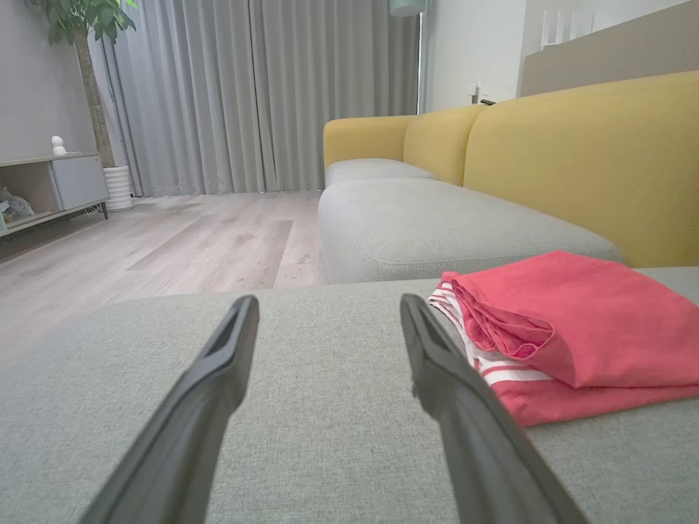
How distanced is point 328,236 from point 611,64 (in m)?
1.086

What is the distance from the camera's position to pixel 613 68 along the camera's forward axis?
119.1 centimetres

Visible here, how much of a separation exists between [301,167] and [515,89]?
2225 millimetres

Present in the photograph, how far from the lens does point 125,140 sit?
10.984ft

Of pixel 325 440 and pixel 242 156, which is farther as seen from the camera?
pixel 242 156

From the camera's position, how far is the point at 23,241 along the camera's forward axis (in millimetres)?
2033

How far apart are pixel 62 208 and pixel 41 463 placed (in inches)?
99.38

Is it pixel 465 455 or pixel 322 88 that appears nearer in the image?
pixel 465 455

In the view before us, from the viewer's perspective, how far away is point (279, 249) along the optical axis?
5.923ft

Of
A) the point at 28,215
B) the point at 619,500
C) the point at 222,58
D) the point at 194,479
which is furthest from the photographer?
the point at 222,58

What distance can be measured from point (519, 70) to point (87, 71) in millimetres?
2953

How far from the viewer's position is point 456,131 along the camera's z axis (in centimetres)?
172.8

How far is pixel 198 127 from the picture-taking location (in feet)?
11.086

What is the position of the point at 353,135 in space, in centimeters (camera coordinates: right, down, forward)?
(2.7, -97.2, 278.1)

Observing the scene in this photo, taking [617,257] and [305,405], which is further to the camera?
[617,257]

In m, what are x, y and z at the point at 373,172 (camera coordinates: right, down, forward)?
(0.128, -0.491, 1.992)

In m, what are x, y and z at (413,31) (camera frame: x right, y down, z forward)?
(0.572, -2.083, 3.291)

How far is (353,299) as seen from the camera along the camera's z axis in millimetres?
418

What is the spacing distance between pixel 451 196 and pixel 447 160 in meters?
0.828

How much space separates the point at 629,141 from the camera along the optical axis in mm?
772

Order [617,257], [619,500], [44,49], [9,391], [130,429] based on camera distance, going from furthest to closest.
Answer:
[44,49] > [617,257] > [9,391] > [130,429] > [619,500]

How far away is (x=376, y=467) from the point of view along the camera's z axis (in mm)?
204

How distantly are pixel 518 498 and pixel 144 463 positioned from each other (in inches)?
2.27
